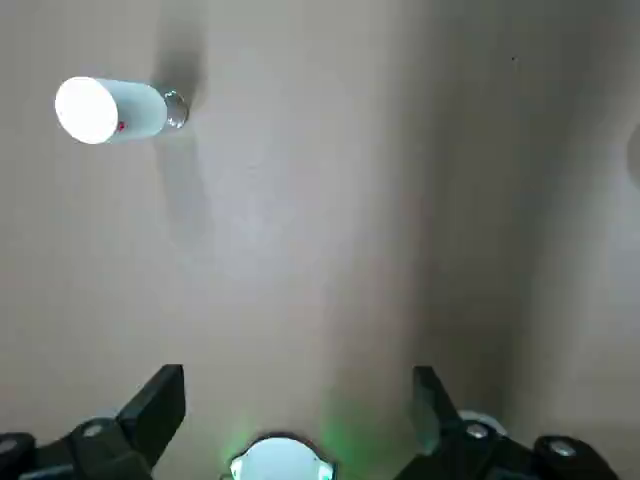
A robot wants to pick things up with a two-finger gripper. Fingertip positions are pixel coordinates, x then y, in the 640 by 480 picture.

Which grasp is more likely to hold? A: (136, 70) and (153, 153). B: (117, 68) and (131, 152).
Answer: B

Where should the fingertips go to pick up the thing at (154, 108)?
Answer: [[98, 68], [112, 152]]

